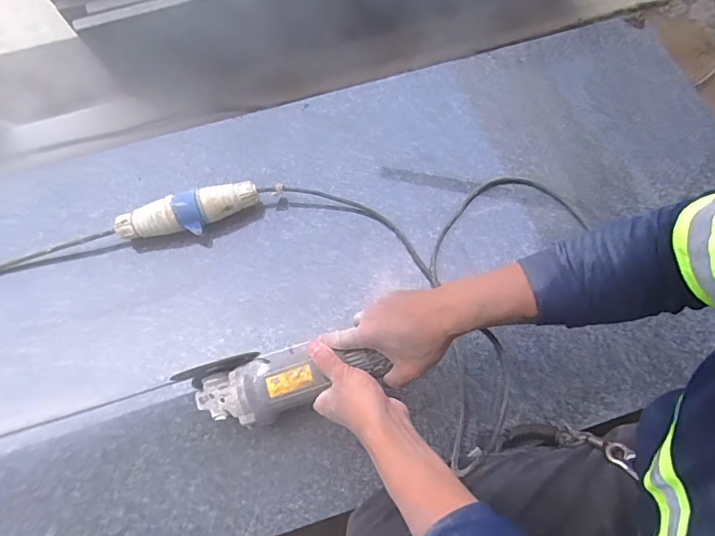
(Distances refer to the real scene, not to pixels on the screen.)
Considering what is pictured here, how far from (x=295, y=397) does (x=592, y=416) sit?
37.8cm

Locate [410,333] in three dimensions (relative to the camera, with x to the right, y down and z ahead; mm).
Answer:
(52, 65, 461)

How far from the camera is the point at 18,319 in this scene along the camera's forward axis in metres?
0.653

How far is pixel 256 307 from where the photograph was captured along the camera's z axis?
0.656 m

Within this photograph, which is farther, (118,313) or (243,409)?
(118,313)

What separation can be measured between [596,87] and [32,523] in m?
1.027

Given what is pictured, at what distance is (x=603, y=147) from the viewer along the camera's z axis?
0.738m

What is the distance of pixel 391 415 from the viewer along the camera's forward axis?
1.480 ft

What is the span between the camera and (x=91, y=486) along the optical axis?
1.890 feet

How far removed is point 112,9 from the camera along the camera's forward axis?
0.800 meters

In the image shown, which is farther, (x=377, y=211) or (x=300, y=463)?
(x=377, y=211)

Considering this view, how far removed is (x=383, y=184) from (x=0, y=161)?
0.819m

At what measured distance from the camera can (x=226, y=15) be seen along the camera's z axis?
2.783ft

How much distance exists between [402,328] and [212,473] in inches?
12.47

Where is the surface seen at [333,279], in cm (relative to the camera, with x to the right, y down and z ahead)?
(-3.4, 1.7, 66.5)

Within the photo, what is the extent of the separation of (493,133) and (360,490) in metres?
0.562

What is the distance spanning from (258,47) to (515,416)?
2.663 ft

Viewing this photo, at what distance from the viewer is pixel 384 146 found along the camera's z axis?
0.748m

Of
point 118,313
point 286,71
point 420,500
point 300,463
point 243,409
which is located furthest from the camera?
point 286,71

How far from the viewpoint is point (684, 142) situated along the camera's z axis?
746 millimetres

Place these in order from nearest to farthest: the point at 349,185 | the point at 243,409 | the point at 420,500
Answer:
the point at 420,500 → the point at 243,409 → the point at 349,185

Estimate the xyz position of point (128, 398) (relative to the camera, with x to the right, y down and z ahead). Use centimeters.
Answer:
(-29.9, 17.0, 61.1)

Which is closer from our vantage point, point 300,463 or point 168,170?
point 300,463
